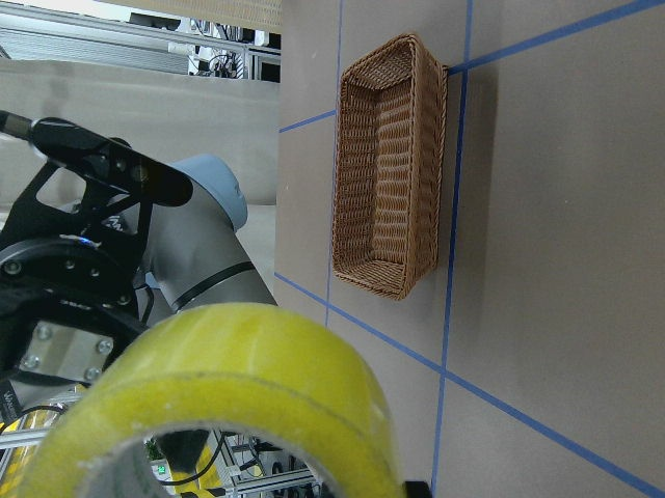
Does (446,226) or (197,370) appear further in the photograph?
(446,226)

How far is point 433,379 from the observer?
26.14 inches

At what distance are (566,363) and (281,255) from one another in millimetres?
928

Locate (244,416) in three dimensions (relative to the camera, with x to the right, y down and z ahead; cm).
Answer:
(-2.0, 3.9, 10.9)

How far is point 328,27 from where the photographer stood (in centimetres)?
101.2

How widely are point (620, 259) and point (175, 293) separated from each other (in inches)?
14.73

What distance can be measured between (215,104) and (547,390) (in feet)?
5.312

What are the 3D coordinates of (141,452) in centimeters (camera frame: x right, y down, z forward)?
(-5.4, 5.9, 13.7)

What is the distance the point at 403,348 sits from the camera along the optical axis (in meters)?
0.733

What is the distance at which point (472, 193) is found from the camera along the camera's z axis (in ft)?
1.935

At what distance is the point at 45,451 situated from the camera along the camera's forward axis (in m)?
0.111

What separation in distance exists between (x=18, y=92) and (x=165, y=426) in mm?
1829

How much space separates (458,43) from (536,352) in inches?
15.52

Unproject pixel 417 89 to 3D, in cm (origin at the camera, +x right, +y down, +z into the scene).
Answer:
(10.2, -19.1, 58.1)

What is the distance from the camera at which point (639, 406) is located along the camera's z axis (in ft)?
1.308

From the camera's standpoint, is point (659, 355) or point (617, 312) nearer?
point (659, 355)

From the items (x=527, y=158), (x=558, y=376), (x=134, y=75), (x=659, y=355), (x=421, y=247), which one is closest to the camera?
(x=659, y=355)

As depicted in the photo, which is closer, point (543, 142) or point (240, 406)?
point (240, 406)

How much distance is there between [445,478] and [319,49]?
878mm

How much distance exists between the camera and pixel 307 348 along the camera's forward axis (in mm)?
136

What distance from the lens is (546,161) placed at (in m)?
0.487

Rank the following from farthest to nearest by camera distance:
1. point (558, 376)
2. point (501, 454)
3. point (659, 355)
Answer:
point (501, 454) → point (558, 376) → point (659, 355)

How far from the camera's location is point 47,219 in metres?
0.273
